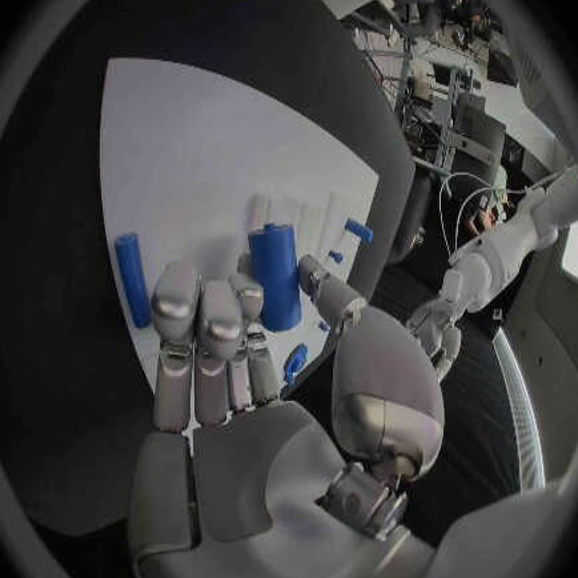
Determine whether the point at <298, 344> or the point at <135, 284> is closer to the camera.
The point at <135, 284>.
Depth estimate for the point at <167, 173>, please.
8.4 cm.
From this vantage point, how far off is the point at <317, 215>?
20.7 cm.
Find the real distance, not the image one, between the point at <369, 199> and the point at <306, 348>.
26.8 cm.
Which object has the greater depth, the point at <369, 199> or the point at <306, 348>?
The point at <306, 348>.
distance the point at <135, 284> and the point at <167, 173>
5.6 cm.
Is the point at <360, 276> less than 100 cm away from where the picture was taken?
Yes.
